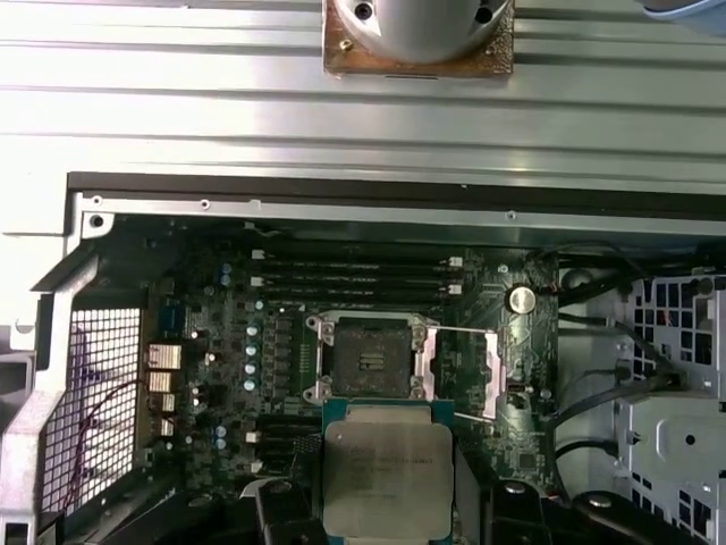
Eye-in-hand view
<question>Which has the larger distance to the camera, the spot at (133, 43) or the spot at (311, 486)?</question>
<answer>The spot at (133, 43).</answer>
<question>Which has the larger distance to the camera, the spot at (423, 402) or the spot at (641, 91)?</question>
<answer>The spot at (641, 91).</answer>
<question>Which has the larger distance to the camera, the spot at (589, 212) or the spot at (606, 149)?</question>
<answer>The spot at (606, 149).</answer>
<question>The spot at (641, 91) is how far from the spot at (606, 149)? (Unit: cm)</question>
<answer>About 5.9 cm.</answer>
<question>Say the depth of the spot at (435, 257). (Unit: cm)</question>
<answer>About 34.6 cm.</answer>
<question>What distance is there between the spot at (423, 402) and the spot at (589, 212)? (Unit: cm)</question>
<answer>About 11.6 cm.</answer>
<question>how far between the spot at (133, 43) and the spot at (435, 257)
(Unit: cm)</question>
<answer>About 31.7 cm.</answer>
